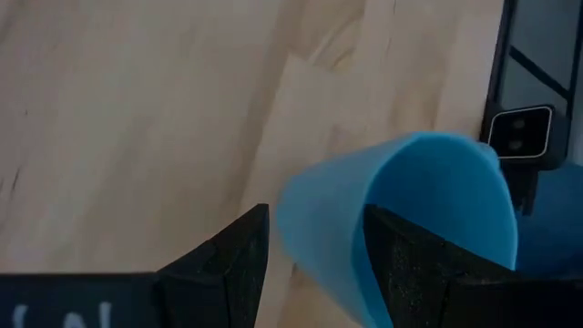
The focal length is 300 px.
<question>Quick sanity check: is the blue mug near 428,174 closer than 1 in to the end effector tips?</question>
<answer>no</answer>
